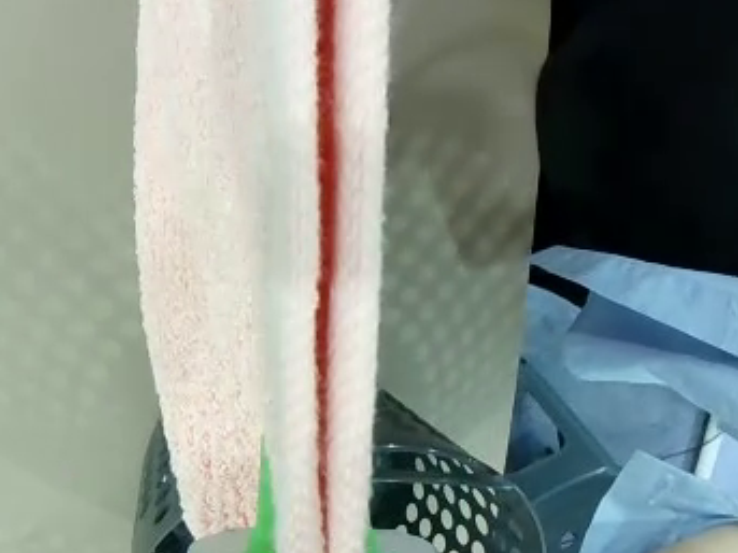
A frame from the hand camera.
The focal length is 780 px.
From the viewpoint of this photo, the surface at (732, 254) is 40 centimeters away.
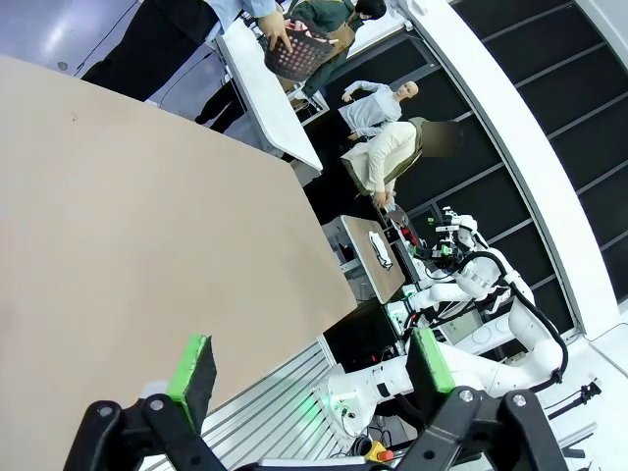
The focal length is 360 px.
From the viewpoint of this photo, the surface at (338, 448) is 93 centimeters away.
